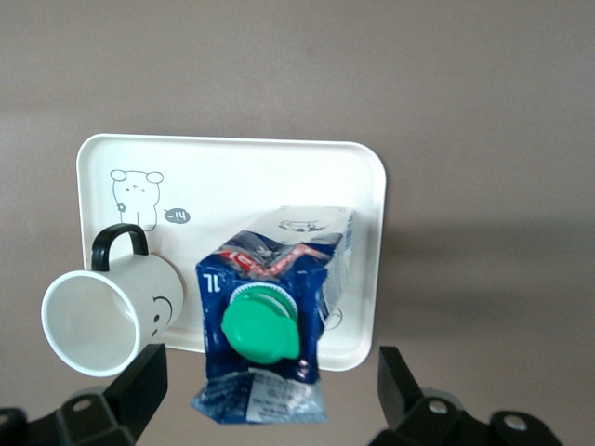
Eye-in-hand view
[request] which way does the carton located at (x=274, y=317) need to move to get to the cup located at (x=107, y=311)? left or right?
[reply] left
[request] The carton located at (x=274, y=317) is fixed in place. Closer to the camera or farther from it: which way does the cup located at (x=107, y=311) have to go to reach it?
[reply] closer
